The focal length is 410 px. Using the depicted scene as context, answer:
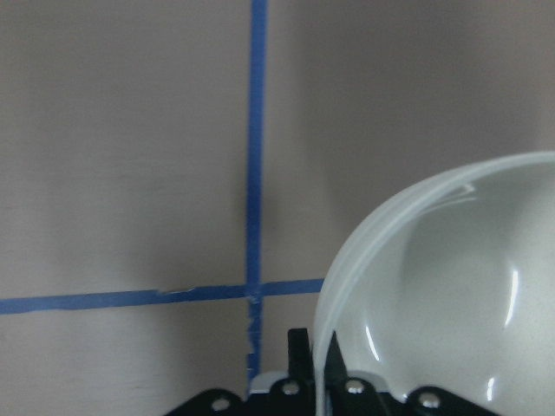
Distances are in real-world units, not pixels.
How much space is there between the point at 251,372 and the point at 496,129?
10.17 inches

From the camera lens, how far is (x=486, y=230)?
19.5 centimetres

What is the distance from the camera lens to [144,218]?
273 millimetres

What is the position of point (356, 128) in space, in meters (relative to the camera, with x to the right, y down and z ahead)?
(0.050, -0.055, 0.284)

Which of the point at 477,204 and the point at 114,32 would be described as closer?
the point at 477,204

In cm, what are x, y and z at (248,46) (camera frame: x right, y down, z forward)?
(-2.3, -10.4, 26.2)

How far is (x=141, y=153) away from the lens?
0.264 meters

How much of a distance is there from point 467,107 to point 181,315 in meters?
0.255

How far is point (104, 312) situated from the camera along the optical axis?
0.282m

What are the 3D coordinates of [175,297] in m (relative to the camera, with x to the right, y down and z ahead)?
(-0.077, 0.064, 0.288)

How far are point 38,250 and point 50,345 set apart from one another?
0.069 meters

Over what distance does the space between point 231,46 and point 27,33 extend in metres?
0.121

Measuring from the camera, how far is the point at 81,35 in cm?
24.5

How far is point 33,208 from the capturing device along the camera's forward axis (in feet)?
0.855

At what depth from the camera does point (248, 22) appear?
25.9 cm

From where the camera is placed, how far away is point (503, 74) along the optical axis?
0.292 m

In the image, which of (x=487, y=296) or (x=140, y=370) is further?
(x=140, y=370)

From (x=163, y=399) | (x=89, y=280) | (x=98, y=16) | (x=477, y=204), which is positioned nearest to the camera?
(x=477, y=204)

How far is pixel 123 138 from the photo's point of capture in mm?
261

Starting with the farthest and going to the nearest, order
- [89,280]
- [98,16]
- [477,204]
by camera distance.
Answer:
[89,280] > [98,16] > [477,204]

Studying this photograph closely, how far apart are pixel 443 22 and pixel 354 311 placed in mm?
210

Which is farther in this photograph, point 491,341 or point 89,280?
point 89,280

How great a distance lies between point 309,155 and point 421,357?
0.146 metres
